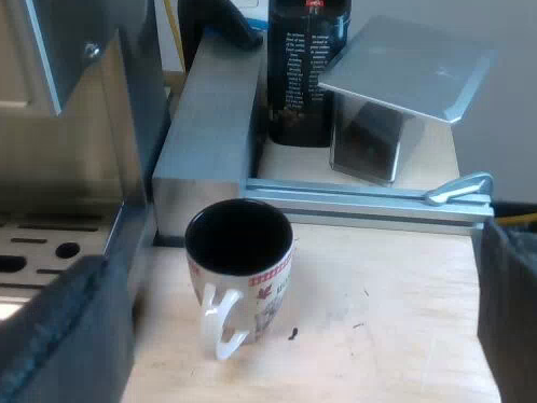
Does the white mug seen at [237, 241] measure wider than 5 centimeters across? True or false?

True

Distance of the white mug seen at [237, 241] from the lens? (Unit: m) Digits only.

0.545

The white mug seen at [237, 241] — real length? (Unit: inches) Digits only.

4.4

